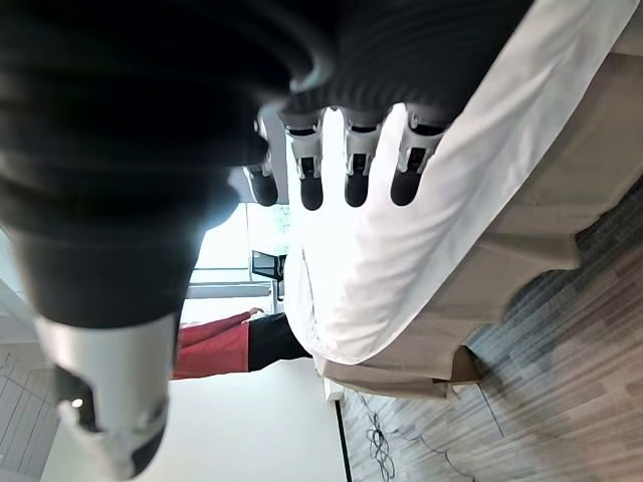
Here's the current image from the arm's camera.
[request] Relative to the camera, is the spot at (77,411) farther off than the spot at (614,114)? Write 1 for yes and 0 for no.
[reply] 0
[request] Camera distance of the spot at (78,410)? (Unit: centimeters)
[reply] 7.1 cm
[request] How far from the camera would you say the spot at (540,389) is? (Unit: centimeters)
[reply] 80.7 cm
